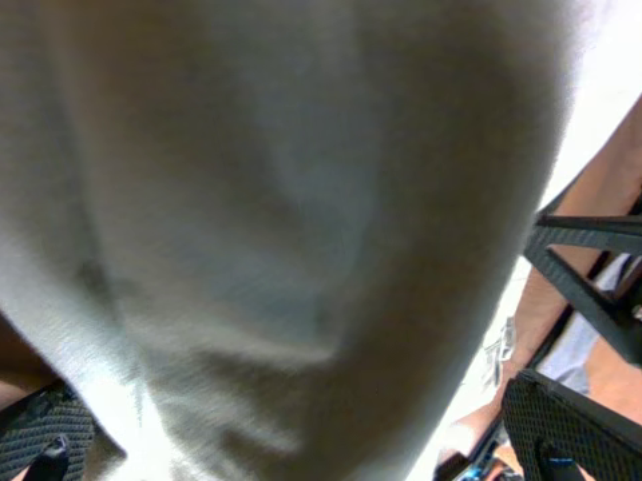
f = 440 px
What's the camera depth reading for the spot at (x=96, y=330)? Give it in inches. Leave out the unit. Answer: 3.4
With the spot at (x=27, y=44) as zero, what's the depth of the spot at (x=635, y=301)? Give it in inches. Leave out the unit. Answer: 5.9
Estimate how far the spot at (x=530, y=319) lies from the spot at (x=82, y=46) in the physical scene. Give it in inches. Leave out the unit. Answer: 20.1
Give the depth of the spot at (x=82, y=46) relative to the camera. Give it in inches. Leave out the unit. Answer: 2.5
From where this photo was taken, how far away is the spot at (x=166, y=203)? Give it in inches. Leave out the unit. Answer: 3.2
Find the distance between the spot at (x=135, y=410) and the camera. Give it in inches. Leave out the unit. Answer: 3.9
What is the distance between the spot at (x=27, y=44) and the spot at (x=135, y=410), measured point to point? Give it in inches. Leave out the unit. Answer: 3.1
